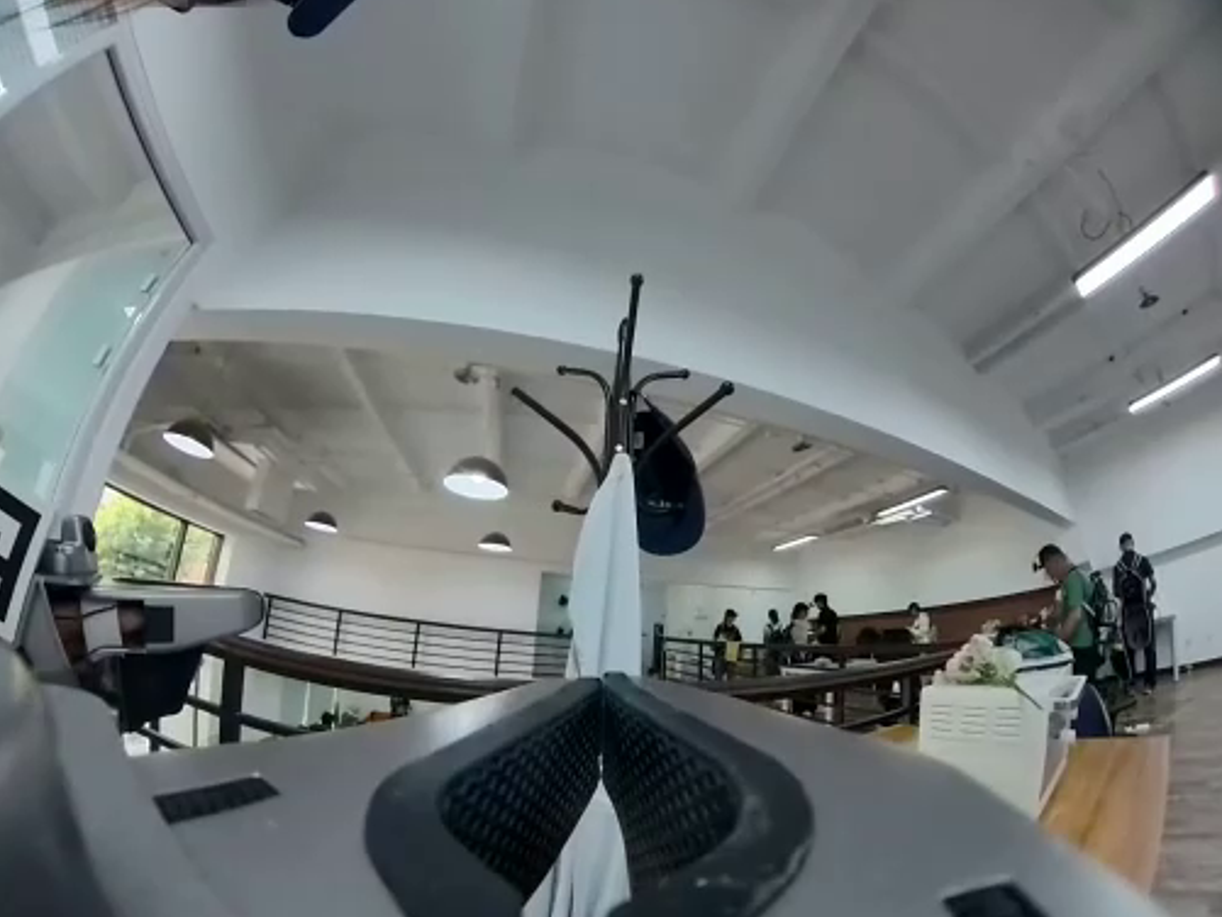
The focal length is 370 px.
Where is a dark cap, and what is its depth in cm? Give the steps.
Location: (669, 488)
Edges: (663, 411), (675, 554)
Size in pixels = √((675 - 663)² + (554 - 411)²) = 144 px
Physical size ≈ 25.4 cm
Depth = focal length × physical size / size in pixels = 370 × 25.4 / 144 = 65.3 cm
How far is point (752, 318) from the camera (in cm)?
165.9
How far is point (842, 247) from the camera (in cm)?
211.4
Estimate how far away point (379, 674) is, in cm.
84.7
